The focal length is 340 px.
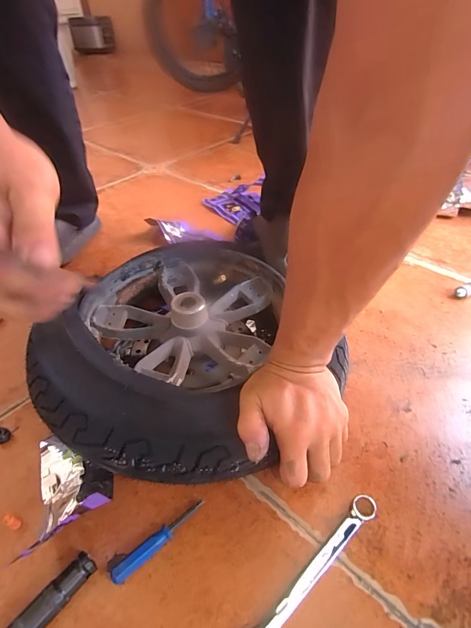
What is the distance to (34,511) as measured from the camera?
321mm

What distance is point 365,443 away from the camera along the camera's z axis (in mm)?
370

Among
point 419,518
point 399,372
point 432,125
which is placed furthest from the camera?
point 399,372

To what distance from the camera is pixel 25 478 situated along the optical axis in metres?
0.343

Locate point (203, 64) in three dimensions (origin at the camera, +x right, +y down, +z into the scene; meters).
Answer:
(-0.143, -1.104, 1.589)

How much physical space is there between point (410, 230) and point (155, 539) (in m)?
0.313

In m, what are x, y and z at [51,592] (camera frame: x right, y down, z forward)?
(-0.147, 0.223, 0.256)

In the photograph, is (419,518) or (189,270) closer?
(419,518)

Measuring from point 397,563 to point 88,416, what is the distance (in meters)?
0.301

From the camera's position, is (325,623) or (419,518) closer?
(325,623)

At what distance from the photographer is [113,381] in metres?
0.319

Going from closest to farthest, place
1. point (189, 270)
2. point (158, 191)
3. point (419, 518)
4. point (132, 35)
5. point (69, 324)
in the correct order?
point (419, 518), point (69, 324), point (189, 270), point (158, 191), point (132, 35)

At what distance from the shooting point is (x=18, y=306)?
224 mm

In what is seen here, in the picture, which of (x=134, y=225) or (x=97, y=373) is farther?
(x=134, y=225)

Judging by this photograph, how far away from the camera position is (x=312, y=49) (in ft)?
1.017

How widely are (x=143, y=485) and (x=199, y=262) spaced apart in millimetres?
319

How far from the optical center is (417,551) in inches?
11.56

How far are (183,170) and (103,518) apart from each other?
34.48 inches

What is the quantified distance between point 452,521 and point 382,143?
336 millimetres

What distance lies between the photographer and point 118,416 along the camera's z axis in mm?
299

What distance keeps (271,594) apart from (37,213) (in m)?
0.337

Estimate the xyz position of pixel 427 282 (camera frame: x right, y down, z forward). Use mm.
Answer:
(321, -52, 585)

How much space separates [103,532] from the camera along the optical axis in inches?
11.98
